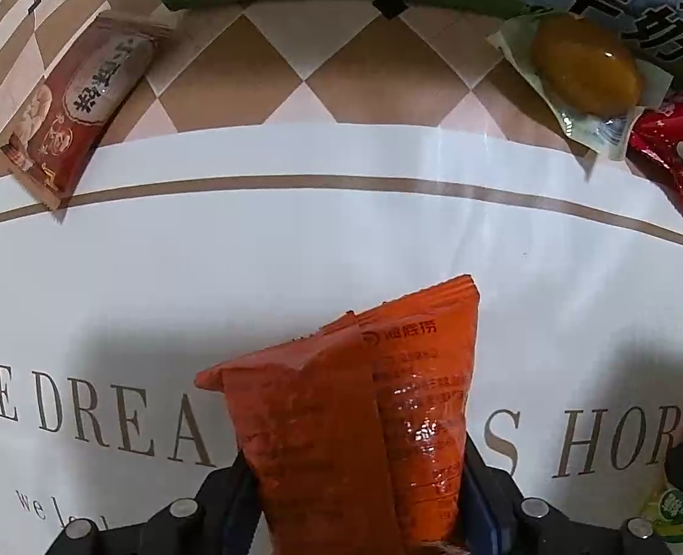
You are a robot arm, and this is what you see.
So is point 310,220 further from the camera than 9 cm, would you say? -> Yep.
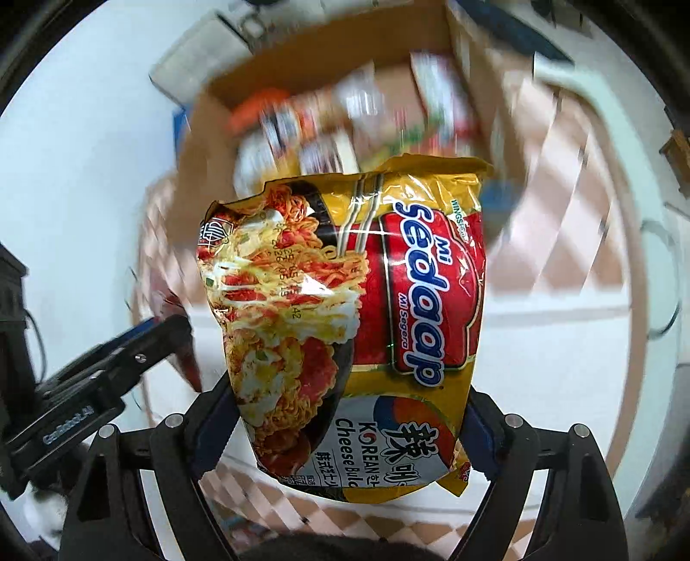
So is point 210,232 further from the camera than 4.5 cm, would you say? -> Yep.
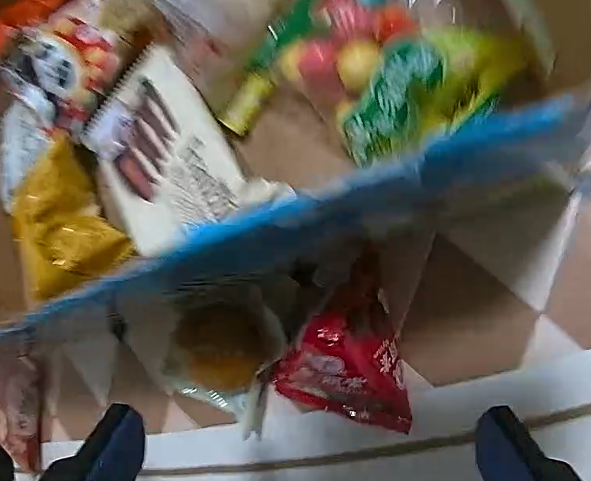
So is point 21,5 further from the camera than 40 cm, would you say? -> Nope.
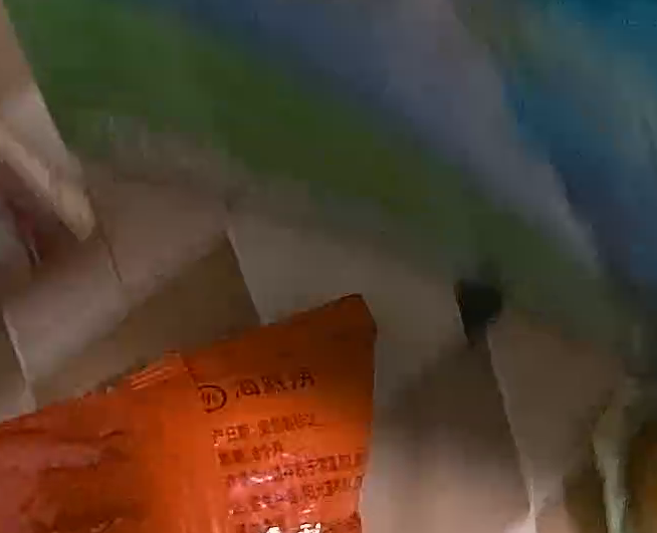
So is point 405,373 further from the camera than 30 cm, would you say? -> Nope.
